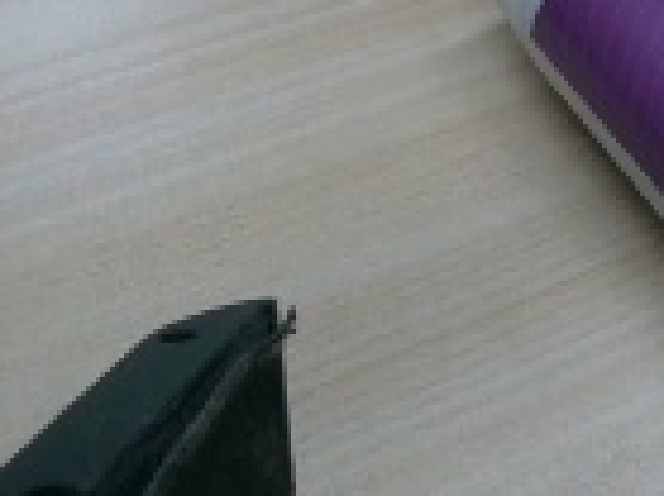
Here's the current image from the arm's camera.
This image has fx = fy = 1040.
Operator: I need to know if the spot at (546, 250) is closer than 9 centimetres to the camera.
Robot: No.
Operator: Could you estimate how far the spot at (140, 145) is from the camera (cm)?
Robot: Approximately 17.9 centimetres.
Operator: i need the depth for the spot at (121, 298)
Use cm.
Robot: Approximately 16.0 centimetres.
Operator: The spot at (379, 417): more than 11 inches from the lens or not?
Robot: No.
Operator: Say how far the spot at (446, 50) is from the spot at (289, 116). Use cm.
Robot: Approximately 3.1 centimetres.
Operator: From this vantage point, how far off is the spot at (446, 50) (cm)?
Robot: Approximately 18.8 centimetres.
